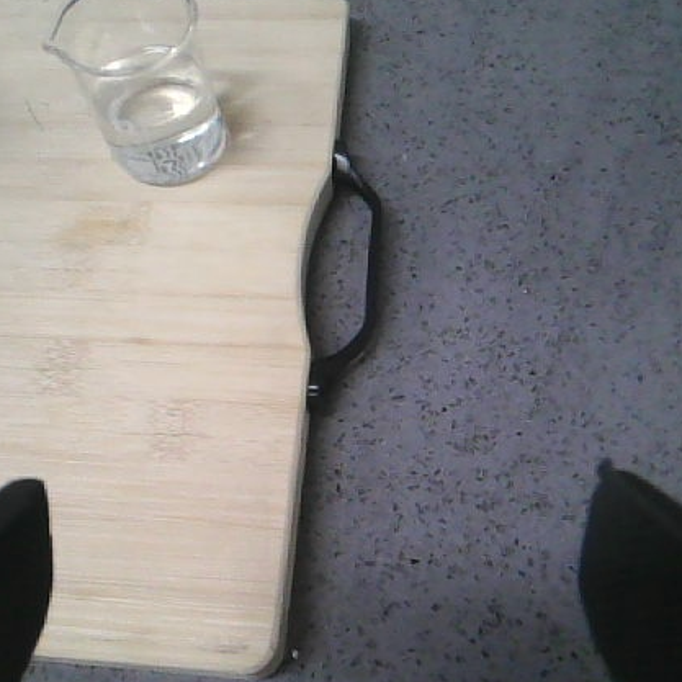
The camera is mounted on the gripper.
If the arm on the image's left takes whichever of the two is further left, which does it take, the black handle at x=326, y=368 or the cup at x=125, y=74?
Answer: the cup
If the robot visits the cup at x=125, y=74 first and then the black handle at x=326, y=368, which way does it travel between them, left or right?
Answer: right
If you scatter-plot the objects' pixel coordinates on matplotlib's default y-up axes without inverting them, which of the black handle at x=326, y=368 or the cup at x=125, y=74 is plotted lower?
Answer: the cup
